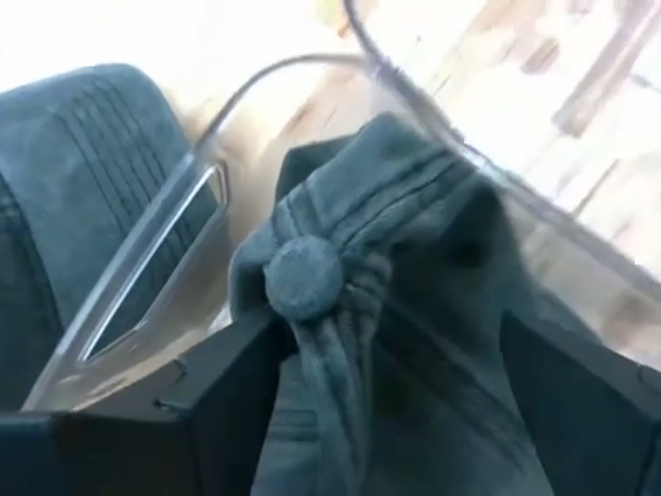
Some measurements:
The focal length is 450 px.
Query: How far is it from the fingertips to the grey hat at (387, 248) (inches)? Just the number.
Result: 0.8
